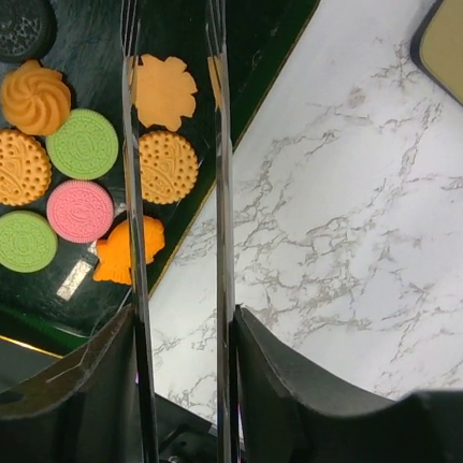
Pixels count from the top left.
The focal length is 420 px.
Q: The orange flower-shaped cookie seen at (165, 88) narrower than 6 cm?
[1] Yes [2] No
A: [1]
Q: The orange flower-shaped cookie seen at (165, 88) doesn't move. Which direction in the frame, up or down, does the orange fish seen at (113, 265) have to travel to reach it?
[1] up [2] down
A: [1]
Q: Considering only horizontal position, should the orange fish seen at (113, 265) be moved right or left to be centred in the frame?
[1] left [2] right
A: [2]
